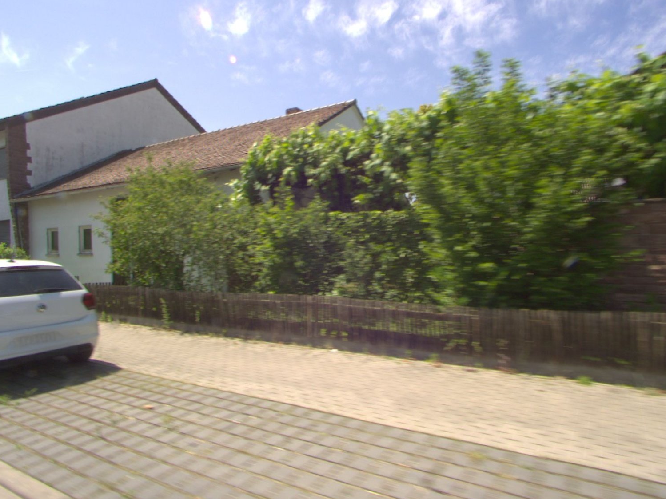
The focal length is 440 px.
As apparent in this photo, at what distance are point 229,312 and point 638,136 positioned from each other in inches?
268

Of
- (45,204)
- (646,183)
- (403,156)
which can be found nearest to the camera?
(646,183)

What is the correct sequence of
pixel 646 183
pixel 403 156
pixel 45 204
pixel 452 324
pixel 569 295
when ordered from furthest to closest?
pixel 45 204 > pixel 403 156 > pixel 646 183 > pixel 452 324 > pixel 569 295

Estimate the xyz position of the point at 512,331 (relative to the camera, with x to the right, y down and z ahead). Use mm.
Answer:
(2185, 957, 5282)

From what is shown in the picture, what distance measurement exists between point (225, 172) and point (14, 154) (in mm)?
10907

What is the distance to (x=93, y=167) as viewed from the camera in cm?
1856

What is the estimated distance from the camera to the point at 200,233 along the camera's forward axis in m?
7.89

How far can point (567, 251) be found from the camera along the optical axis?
6.57 meters

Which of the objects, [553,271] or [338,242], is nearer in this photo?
[553,271]

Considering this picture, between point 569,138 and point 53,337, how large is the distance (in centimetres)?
687

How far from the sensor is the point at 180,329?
8328mm

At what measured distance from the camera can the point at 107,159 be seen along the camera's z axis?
19462mm

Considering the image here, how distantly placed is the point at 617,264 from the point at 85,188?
1480 cm

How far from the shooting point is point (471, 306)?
607 cm

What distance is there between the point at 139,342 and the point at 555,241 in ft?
21.2

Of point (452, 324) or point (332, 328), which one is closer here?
point (452, 324)

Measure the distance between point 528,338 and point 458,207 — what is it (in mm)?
1853

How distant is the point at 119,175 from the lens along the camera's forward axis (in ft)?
47.5

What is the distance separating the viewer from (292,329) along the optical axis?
704cm

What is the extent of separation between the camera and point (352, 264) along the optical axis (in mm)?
8409

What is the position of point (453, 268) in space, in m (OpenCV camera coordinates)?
(1.70, 0.26, 6.17)

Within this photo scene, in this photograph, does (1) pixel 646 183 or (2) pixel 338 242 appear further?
(2) pixel 338 242

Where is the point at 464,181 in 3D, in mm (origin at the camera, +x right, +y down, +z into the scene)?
(1767, -872, 5875)
